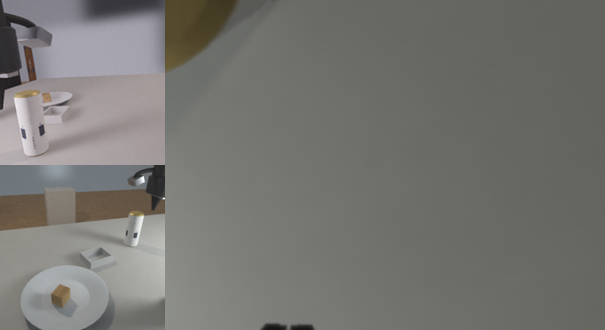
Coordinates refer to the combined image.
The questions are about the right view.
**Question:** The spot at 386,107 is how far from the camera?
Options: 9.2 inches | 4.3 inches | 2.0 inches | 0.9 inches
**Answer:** 9.2 inches

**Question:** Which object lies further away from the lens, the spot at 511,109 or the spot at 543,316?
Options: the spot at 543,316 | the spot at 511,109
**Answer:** the spot at 543,316

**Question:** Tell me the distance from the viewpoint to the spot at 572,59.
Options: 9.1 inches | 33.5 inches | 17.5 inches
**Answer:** 9.1 inches

